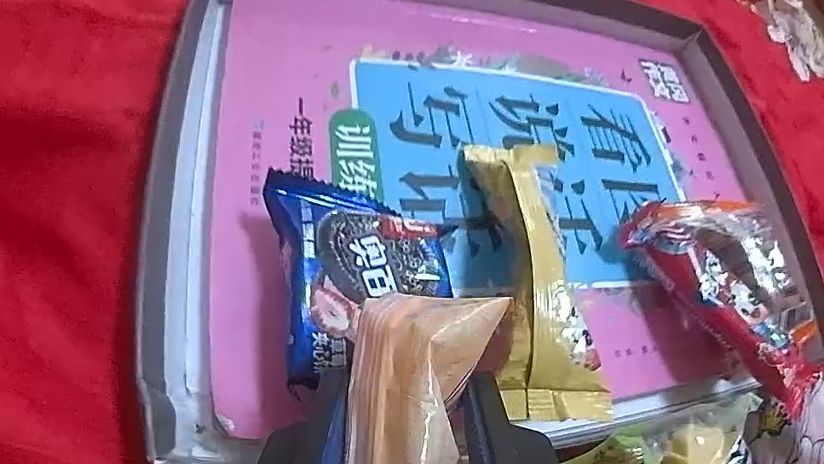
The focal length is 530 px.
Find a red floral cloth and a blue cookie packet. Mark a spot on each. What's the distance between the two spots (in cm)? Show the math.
Red floral cloth: pixel (14, 110), depth ≈ 15.9 cm
Blue cookie packet: pixel (346, 248), depth ≈ 16.0 cm
Difference in the image plane ≈ 14.8 cm
Depth difference = 16.0 − 15.9 = 0.1 cm
Distance = √(difference in the image plane² + depth difference²) = √(14.8² + 0.1²) = 14.8 cm
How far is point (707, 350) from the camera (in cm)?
21.0
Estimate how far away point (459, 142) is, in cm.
22.1
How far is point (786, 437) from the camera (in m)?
0.20
